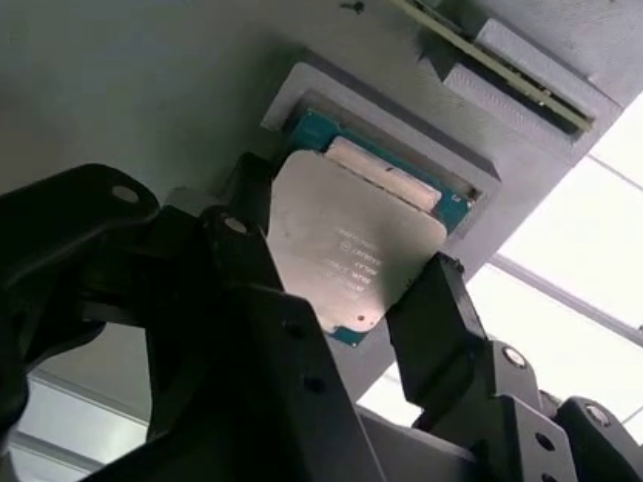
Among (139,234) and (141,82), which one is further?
(141,82)

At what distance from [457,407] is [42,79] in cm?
12.2

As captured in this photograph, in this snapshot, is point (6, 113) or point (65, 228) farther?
point (6, 113)

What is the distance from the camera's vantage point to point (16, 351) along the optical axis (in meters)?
0.067

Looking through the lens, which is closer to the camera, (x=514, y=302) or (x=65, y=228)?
(x=65, y=228)

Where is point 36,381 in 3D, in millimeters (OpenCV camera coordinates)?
(-101, 50, 210)

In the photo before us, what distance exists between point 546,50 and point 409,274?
61mm

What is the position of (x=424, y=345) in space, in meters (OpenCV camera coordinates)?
(0.024, 0.024, 0.140)

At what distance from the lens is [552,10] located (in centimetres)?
13.8

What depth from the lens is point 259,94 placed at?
0.489ft

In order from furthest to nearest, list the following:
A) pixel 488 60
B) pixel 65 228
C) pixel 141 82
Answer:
pixel 141 82
pixel 488 60
pixel 65 228

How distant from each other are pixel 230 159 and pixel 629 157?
0.345ft

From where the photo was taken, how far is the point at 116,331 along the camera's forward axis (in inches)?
7.44

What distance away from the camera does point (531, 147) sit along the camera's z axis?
6.07 inches

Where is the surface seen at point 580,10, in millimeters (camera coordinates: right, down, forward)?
(57, -51, 138)

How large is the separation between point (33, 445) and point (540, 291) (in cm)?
19.4

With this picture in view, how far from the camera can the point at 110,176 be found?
109mm

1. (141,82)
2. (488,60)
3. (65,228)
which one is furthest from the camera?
(141,82)

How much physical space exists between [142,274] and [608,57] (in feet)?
0.375

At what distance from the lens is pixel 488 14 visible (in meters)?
0.137

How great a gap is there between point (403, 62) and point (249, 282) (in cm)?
7.5

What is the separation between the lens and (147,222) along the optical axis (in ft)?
0.345

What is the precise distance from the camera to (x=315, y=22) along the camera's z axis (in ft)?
0.460
